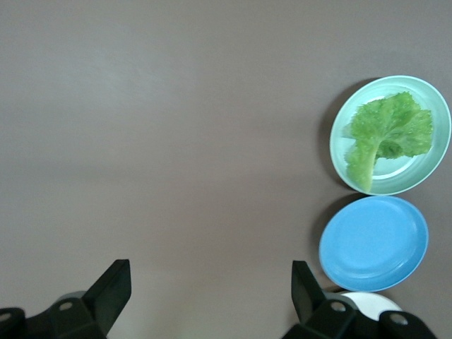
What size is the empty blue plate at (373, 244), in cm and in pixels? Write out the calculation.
True span ≈ 20.1 cm
Edges: (319, 244), (428, 244)
Apparent span = 428 − 319 = 109 px
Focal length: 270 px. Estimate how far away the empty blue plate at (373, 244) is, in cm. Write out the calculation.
Distance = focal length × true span / apparent span = 270 × 20.1 / 109 = 49.8 cm
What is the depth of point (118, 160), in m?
0.48
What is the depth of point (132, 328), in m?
0.58
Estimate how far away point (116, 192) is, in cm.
49.9
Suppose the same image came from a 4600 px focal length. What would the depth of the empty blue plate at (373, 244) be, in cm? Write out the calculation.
Distance = focal length × true span / apparent span = 4600 × 20.1 / 109 = 848.3 cm
